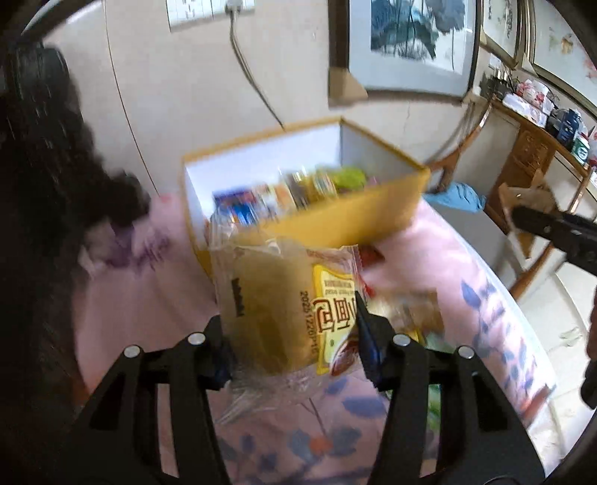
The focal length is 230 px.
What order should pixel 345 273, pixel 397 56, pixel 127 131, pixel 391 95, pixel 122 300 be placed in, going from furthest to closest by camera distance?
1. pixel 391 95
2. pixel 397 56
3. pixel 127 131
4. pixel 122 300
5. pixel 345 273

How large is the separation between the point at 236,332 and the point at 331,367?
0.134 ft

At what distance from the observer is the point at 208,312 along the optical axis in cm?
28.6

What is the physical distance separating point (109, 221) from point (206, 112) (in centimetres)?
32.5

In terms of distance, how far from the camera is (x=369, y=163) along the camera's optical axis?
0.40 meters

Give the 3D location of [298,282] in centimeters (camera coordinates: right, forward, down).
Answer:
(0.0, 8.1, 1.6)

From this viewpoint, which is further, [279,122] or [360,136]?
[279,122]

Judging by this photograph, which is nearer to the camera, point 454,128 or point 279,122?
point 279,122

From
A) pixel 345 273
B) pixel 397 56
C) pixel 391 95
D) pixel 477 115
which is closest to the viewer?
pixel 345 273

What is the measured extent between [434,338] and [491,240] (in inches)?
28.33

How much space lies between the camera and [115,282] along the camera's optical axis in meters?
0.31

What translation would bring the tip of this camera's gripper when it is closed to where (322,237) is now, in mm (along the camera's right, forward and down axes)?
(29, 138, -36)

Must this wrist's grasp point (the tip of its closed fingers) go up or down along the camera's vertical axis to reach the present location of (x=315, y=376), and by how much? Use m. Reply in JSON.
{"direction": "down", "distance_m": 0.019}

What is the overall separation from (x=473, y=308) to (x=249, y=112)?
573 millimetres

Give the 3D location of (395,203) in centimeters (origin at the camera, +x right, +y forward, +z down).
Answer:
(13.4, 29.3, -4.7)

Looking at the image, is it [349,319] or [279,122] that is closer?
[349,319]

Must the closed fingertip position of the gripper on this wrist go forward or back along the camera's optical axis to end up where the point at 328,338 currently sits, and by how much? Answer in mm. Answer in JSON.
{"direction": "back", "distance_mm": 49}

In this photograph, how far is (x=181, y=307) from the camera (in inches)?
11.42

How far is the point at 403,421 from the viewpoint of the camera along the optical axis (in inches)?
1.58

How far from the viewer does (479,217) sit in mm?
728

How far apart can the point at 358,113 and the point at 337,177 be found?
1.021ft

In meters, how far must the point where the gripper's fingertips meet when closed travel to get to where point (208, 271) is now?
0.13

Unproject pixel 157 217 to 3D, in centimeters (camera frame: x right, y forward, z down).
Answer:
(-29.7, 42.0, -4.3)

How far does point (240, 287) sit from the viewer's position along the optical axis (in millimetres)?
79

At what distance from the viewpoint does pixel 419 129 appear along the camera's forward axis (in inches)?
27.75

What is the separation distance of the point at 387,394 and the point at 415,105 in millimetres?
813

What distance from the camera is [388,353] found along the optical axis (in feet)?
0.24
